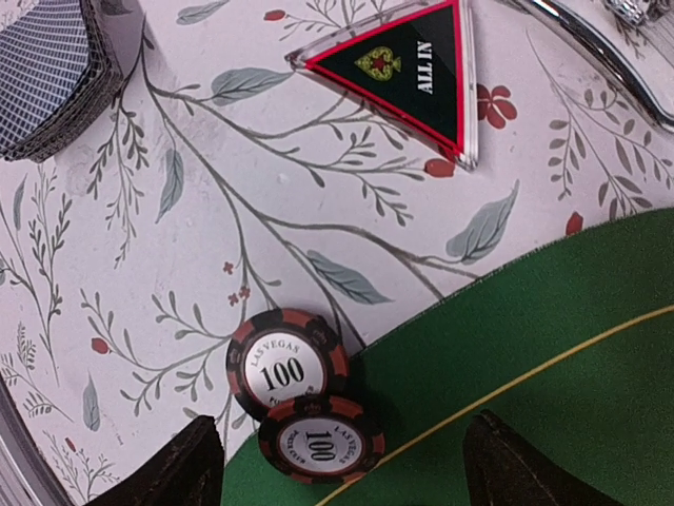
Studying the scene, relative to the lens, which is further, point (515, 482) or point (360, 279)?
point (360, 279)

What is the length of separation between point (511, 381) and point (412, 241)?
56 mm

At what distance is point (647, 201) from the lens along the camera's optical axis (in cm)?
9.5

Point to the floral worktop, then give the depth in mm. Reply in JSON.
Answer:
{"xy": [190, 242], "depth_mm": 117}

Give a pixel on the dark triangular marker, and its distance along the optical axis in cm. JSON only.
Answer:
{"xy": [411, 63], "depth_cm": 10.2}

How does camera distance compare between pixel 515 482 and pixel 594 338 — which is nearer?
pixel 515 482

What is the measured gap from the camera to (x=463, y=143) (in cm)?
10.0

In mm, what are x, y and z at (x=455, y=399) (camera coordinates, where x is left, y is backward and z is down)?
(-37, -103, 47)

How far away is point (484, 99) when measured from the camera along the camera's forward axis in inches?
4.07

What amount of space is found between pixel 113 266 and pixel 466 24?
6.17 inches

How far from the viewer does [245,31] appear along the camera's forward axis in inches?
4.50

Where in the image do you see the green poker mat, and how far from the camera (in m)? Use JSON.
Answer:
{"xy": [527, 348], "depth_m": 0.100}

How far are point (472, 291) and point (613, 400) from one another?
7.2 centimetres

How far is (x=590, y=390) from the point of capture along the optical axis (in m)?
0.097

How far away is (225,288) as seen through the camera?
4.54 inches

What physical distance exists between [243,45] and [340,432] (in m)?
0.135

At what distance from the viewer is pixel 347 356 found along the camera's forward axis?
10.5 cm

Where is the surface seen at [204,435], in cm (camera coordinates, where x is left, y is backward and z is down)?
(3.5, -8.1, 4.8)

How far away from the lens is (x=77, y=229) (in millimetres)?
125
